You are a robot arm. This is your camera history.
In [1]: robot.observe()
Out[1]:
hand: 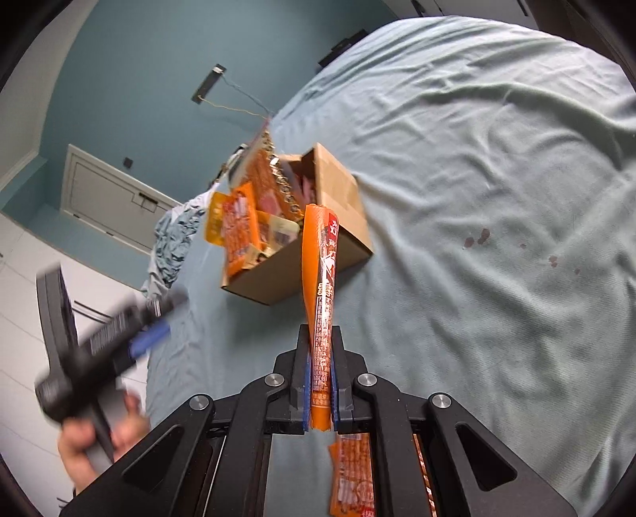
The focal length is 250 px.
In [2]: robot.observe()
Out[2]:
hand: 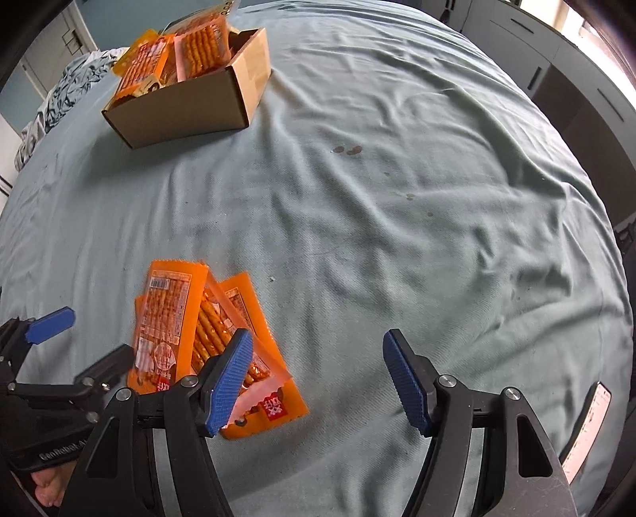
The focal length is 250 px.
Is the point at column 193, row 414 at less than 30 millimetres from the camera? no
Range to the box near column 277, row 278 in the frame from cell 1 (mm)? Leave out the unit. 268
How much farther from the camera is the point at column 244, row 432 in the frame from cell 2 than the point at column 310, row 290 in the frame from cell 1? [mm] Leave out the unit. 27
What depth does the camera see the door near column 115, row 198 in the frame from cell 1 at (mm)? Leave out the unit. 1618
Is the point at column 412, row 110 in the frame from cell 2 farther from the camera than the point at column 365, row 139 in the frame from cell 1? no
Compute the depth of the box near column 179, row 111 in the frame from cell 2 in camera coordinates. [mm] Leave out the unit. 175
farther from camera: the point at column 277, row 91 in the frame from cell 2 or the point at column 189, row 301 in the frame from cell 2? point at column 277, row 91 in the frame from cell 2
